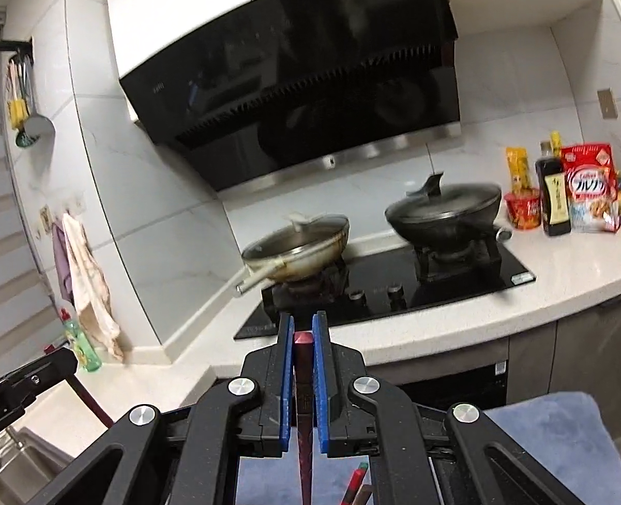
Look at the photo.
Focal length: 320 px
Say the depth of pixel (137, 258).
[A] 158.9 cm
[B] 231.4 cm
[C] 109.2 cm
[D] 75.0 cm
[D] 75.0 cm
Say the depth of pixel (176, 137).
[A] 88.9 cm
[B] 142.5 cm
[A] 88.9 cm
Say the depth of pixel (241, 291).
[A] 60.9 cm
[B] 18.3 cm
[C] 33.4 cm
[A] 60.9 cm
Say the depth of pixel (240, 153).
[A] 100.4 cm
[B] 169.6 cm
[A] 100.4 cm
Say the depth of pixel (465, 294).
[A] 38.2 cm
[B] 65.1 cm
[B] 65.1 cm
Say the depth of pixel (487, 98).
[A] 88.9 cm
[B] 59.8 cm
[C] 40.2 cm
[A] 88.9 cm
